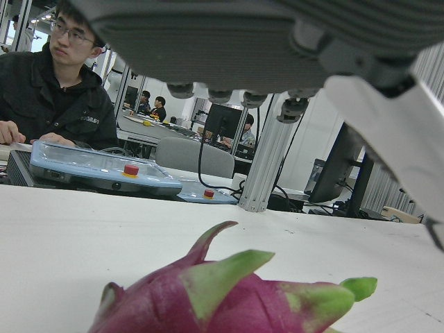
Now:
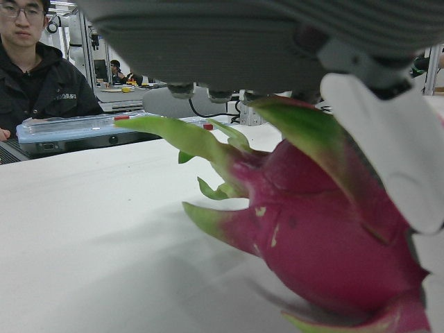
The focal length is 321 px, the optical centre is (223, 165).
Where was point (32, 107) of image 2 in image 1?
[55, 120]
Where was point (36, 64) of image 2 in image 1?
[75, 83]
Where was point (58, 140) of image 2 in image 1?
[66, 172]
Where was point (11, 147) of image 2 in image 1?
[21, 161]
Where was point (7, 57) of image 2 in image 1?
[51, 70]
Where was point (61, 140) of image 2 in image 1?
[68, 173]
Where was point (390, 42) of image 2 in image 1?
on the gripper
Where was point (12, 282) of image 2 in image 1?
out of view
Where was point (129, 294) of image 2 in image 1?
out of view
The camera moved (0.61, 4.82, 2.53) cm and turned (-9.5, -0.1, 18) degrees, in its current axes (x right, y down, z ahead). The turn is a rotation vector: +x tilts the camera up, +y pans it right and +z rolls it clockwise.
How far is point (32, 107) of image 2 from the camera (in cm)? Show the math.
Match in image 1: (55, 120)
Lens distortion: small
Corrected for the turn = (55, 120) rotated by (9.5, 0.1, -18) degrees = (38, 121)
Parallax in y = 121 − 107 = 14 px
Pixels from centre = 121 − 165 = -44 px
Depth = (focal length × move down − pixels from centre × move ahead) / parallax = (321 × 4.82 − (-44) × 2.53) / 14 = (1547.22 − (-111.32)) / 14 = 1658.54 / 14 = 118.5 cm
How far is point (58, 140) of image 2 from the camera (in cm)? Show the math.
Match in image 1: (66, 172)
Lens distortion: small
Corrected for the turn = (66, 172) rotated by (9.5, 0.1, -18) degrees = (69, 168)
Parallax in y = 168 − 140 = 28 px
Pixels from centre = 168 − 165 = 3 px
Depth = (focal length × move down − pixels from centre × move ahead) / parallax = (321 × 4.82 − 3 × 2.53) / 28 = (1547.22 − 7.59) / 28 = 1539.63 / 28 = 55.0 cm
